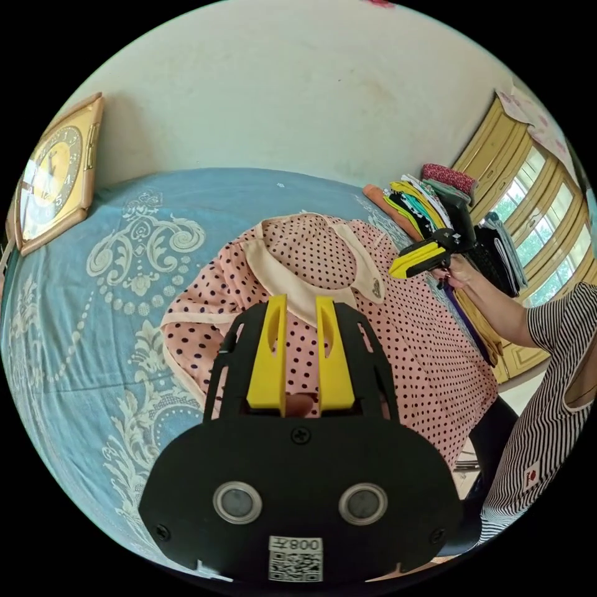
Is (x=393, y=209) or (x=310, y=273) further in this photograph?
(x=393, y=209)

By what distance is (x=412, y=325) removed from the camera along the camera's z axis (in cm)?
32.6

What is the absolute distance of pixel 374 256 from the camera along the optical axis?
39.5cm

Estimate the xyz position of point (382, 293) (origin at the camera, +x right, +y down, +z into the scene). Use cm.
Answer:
(16.7, -2.1, 33.5)

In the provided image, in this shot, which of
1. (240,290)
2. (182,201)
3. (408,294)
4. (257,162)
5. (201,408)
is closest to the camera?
(201,408)

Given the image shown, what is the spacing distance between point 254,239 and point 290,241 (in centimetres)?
6.7

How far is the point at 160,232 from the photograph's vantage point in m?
0.234

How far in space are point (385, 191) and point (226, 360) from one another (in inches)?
35.61

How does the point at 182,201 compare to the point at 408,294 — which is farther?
the point at 408,294

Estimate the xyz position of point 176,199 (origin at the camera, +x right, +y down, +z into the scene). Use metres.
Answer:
(-0.271, -0.228, 0.284)

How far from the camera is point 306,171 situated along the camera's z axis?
581 millimetres

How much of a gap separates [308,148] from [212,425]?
0.762 metres

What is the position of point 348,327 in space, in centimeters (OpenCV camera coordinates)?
(2.7, 1.3, 9.5)

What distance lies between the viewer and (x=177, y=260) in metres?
0.225

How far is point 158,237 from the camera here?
229 millimetres

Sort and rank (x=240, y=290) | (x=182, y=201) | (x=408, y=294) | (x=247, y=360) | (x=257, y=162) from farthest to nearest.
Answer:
(x=257, y=162) > (x=408, y=294) > (x=182, y=201) > (x=240, y=290) > (x=247, y=360)

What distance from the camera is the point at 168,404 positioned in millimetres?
138

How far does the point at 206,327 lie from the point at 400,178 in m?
1.249

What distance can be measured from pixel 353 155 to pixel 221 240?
2.412 ft

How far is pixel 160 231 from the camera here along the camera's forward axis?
236 mm

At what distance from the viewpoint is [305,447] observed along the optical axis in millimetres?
44

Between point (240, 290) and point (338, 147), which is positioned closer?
point (240, 290)

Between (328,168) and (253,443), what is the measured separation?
0.850 meters
